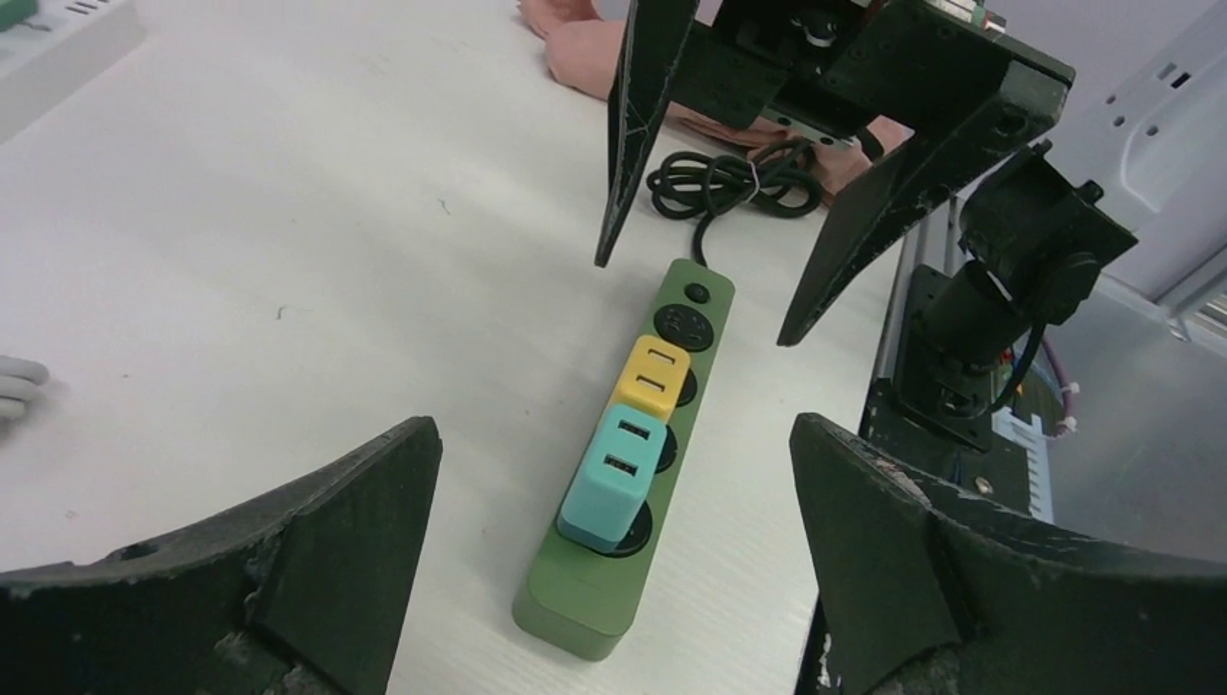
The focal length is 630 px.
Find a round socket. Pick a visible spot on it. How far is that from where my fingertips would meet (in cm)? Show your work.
Where the fingertips would meet: at (615, 428), depth ~ 14.9 cm
Round socket: at (679, 322), depth ~ 36.4 cm
Ahead = object depth - fingertip depth = 36.4 - 14.9 = 21.5 cm
Right of the fingertips ~ 3.4 cm
Down from the fingertips ~ -3.5 cm
Straight-line distance = sqrt(ahead**2 + right**2 + down**2) = sqrt(21.5**2 + 3.4**2 + (-3.5)**2) = 22.0 cm
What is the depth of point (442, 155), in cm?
45.5
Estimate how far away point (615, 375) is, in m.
0.363
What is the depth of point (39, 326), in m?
0.277
